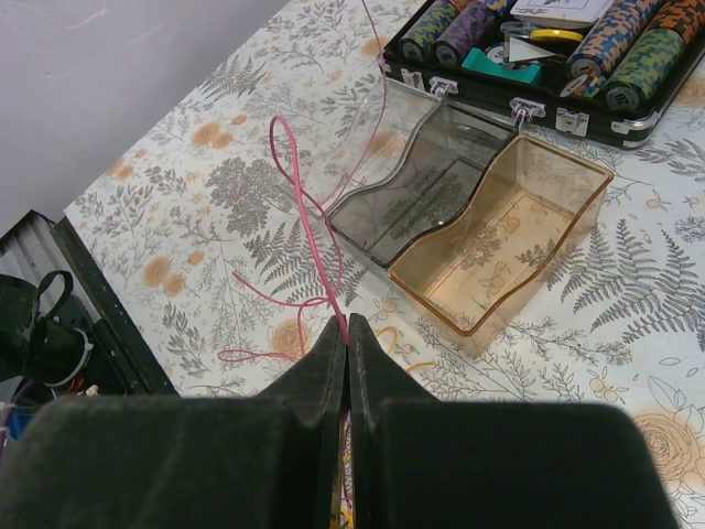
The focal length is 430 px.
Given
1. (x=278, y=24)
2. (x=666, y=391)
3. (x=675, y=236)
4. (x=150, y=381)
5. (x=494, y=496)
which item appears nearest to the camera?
(x=494, y=496)

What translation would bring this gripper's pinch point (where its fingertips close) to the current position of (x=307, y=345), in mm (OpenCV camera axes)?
(-40, 50, 246)

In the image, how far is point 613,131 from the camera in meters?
0.365

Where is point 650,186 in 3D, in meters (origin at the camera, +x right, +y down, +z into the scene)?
(0.247, -0.069, 0.355)

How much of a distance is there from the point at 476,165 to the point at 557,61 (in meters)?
0.135

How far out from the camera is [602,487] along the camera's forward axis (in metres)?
0.030

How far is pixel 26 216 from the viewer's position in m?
0.669

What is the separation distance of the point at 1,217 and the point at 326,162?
0.521 metres

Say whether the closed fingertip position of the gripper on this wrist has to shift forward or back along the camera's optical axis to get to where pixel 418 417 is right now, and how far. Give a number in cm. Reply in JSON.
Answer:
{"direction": "back", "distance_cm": 11.6}

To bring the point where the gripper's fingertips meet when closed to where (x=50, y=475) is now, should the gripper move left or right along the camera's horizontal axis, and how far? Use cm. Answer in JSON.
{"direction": "left", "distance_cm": 2.0}

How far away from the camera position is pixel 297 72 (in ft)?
1.996

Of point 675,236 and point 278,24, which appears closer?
point 675,236

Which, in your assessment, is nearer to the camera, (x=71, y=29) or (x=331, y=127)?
(x=331, y=127)

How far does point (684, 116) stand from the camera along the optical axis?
0.375 metres

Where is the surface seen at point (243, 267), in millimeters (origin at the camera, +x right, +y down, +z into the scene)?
(-118, -2, 468)

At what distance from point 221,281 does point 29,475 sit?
45.4 centimetres

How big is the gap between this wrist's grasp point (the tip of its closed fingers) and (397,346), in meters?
0.225

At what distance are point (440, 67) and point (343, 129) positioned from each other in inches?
5.11

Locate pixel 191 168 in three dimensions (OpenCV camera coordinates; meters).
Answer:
(-0.220, -0.138, 0.587)

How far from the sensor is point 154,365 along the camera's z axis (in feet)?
1.477

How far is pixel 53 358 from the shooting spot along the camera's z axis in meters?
0.438

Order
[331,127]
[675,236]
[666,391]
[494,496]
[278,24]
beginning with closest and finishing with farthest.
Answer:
1. [494,496]
2. [666,391]
3. [675,236]
4. [331,127]
5. [278,24]

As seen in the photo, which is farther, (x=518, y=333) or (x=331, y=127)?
(x=331, y=127)

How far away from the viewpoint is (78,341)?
1.533 ft

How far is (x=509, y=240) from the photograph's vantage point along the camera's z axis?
0.375 m

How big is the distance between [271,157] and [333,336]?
45.9 cm

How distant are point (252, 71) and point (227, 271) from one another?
13.84 inches
